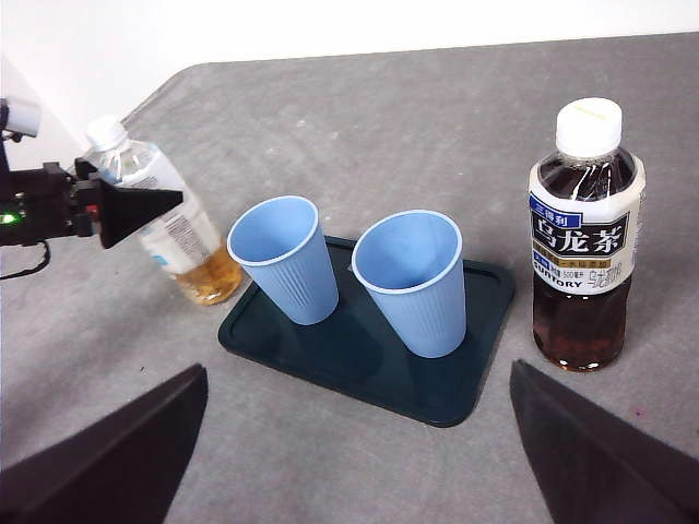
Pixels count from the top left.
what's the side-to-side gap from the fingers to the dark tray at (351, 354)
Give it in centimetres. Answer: Left by 0.7 cm.
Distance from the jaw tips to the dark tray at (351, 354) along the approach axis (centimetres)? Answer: Roughly 27.7 cm.
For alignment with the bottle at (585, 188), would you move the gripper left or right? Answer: Right.
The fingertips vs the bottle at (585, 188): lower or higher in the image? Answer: Lower.
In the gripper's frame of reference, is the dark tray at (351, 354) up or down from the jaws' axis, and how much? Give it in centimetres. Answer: Down by 16.6 cm.
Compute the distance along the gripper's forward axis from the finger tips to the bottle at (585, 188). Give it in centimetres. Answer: Roughly 15.1 cm.
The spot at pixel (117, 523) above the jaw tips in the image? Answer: No.
